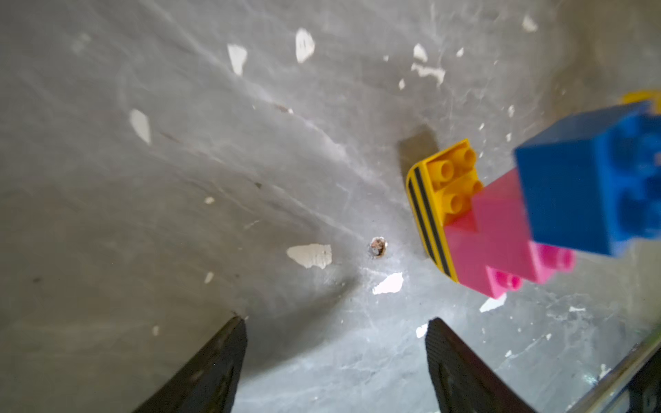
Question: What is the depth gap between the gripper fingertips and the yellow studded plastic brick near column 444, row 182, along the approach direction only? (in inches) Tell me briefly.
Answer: Approx. 1.6 inches.

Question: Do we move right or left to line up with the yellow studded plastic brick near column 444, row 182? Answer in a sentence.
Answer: For the yellow studded plastic brick near column 444, row 182, it's right.

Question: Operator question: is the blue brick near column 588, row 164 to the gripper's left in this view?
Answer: No

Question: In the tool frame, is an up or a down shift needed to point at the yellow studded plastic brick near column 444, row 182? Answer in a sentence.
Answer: In gripper coordinates, the vertical direction toward the yellow studded plastic brick near column 444, row 182 is up.

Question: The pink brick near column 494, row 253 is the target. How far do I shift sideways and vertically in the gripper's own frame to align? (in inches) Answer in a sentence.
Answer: In the gripper frame, pointing the fingers straight at the pink brick near column 494, row 253 calls for a shift of 2.6 inches right and 1.1 inches up.

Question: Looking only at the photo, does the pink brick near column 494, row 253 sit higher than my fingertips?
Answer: Yes.

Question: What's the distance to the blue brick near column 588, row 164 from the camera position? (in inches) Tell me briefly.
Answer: Estimated at 2.3 inches.

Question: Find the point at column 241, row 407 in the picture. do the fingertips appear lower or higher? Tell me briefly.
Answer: The fingertips are higher in the picture.

